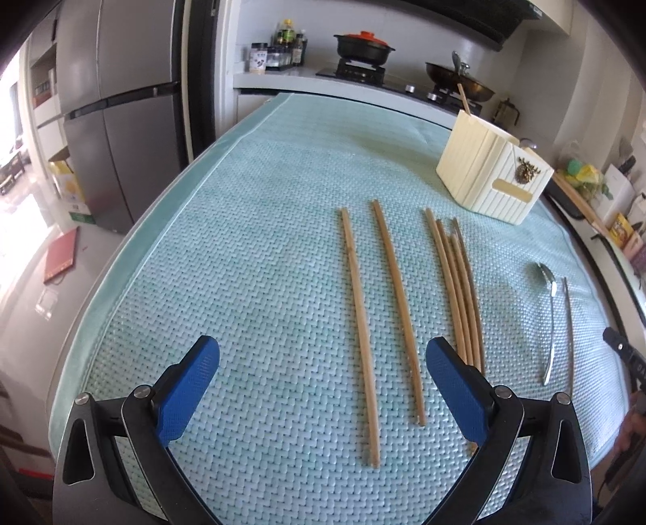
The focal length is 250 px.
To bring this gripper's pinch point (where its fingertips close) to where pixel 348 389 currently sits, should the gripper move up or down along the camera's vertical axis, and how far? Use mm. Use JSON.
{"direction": "down", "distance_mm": 43}

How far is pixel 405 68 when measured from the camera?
0.901m

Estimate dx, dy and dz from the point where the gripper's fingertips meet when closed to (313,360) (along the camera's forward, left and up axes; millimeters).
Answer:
(22, 4, -26)

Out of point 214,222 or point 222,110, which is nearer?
point 214,222

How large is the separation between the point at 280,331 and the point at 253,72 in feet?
2.740

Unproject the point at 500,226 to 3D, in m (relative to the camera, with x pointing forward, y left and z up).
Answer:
(0.316, -0.283, 0.064)

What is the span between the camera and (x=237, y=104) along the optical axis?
0.661 metres

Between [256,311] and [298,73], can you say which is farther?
[298,73]

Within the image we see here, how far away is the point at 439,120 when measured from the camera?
0.626 meters

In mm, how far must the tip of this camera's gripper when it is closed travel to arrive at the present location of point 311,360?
34

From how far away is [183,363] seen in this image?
81 mm

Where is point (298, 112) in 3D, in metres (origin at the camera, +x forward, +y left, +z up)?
(0.480, 0.051, 0.345)

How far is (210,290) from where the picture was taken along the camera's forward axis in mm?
174

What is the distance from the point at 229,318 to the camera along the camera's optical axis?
0.163 meters

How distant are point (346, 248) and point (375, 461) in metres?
0.174

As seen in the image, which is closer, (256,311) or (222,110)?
(256,311)

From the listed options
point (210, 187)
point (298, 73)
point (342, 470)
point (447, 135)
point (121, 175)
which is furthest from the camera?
point (121, 175)

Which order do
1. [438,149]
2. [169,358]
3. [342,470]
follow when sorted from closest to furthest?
[342,470] < [169,358] < [438,149]

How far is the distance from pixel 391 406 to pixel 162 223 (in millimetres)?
255

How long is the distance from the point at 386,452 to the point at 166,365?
5.84 inches

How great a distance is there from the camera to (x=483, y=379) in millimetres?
70

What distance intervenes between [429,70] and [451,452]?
45.77 inches

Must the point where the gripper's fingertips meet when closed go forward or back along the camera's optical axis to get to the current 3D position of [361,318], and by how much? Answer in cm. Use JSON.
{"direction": "forward", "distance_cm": 4.5}

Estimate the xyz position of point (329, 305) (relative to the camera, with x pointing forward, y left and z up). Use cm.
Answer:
(18.3, -0.6, -2.9)

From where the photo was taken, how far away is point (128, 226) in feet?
3.423

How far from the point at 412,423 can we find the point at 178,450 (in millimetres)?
146

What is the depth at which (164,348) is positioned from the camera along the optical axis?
5.40 inches
